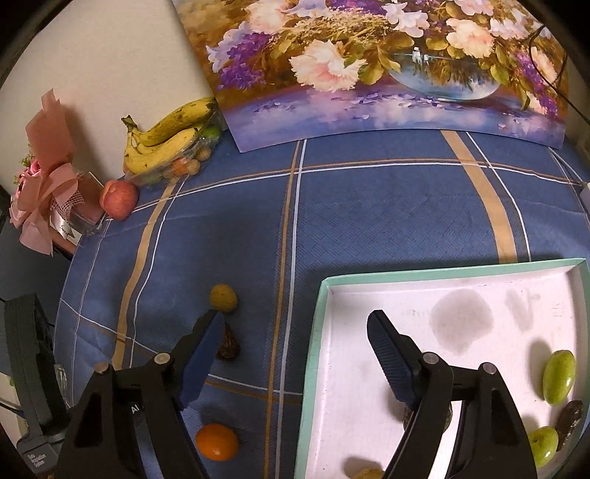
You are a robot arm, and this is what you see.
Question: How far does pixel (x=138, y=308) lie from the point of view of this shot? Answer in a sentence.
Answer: Its depth is about 23.3 centimetres.

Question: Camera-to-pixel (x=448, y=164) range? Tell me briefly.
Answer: Roughly 19.4 centimetres from the viewpoint.

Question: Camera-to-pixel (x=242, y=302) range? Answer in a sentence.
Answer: It's roughly 19.7 centimetres from the lens.

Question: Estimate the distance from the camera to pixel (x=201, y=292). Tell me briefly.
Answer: Roughly 21.5 centimetres.

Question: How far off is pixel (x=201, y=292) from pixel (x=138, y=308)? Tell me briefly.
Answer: Approximately 10.9 centimetres.

